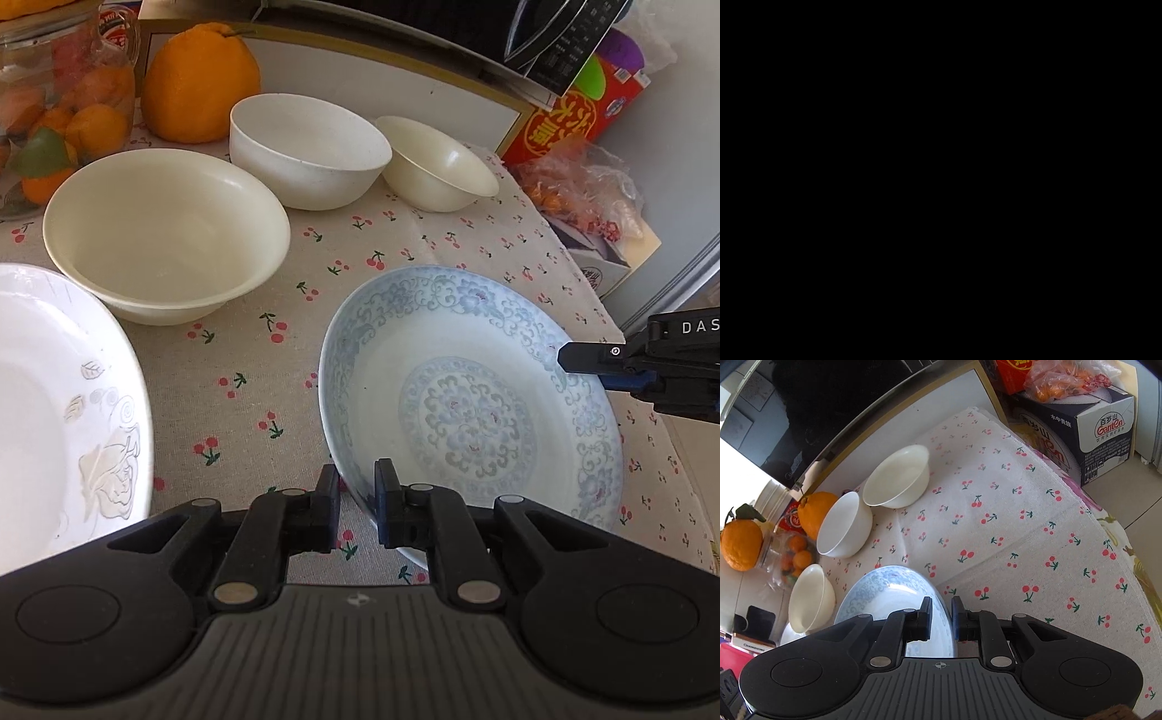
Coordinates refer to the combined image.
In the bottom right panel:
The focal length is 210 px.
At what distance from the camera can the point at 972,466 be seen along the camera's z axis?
25.1cm

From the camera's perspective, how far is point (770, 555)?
286 mm

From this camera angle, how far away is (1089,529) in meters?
0.144

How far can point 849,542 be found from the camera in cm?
26.1

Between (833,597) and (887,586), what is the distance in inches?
5.31

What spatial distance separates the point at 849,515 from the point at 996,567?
0.834 ft

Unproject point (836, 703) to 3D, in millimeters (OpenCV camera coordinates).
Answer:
(-26, 37, 35)

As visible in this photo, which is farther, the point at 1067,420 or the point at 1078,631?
the point at 1067,420

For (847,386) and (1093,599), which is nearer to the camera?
(1093,599)

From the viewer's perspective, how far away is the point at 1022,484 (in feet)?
0.650

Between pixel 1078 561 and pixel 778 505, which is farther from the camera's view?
pixel 778 505

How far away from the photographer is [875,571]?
192mm

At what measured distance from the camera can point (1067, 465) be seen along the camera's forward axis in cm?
45.2

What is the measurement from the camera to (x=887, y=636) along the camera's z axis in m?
0.071

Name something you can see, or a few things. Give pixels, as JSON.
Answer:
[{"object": "cardboard box", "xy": [1106, 434]}, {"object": "small box", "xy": [753, 642]}]

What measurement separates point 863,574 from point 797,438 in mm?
276

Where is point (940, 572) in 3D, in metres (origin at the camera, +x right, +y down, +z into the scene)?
(-0.001, 0.021, 0.210)

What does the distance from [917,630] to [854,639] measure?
0.109 feet
